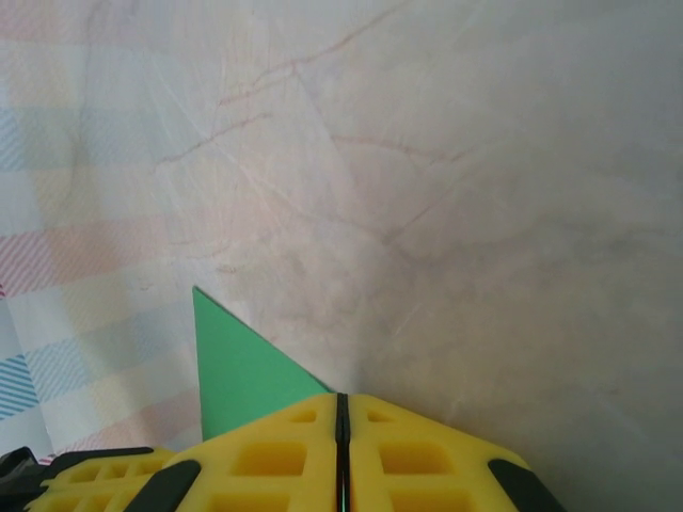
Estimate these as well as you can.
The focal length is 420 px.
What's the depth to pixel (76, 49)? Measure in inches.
6.4 in

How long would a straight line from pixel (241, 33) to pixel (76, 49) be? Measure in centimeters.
11.1 cm

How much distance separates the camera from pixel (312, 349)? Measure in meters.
0.104 m

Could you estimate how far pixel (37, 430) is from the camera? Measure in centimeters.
64.0 cm

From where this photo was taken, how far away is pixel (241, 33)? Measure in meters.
0.093 m

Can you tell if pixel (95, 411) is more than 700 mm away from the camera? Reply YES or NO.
NO

